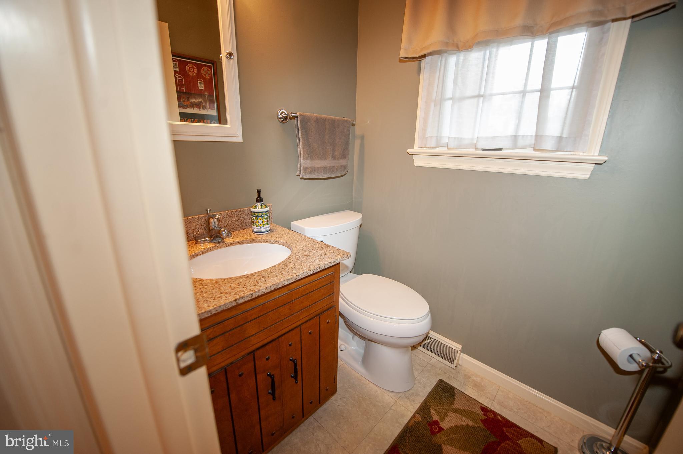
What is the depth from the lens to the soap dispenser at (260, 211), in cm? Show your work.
Opposite edges: (260, 188), (260, 234)
Actual span across the line of sight: about 21.7 cm
Apparent span = 234 - 188 = 46 px
Focal length: about 270 px
Distance from the camera = focal length * actual span / apparent span = 270 * 21.7 / 46 = 127.4 cm
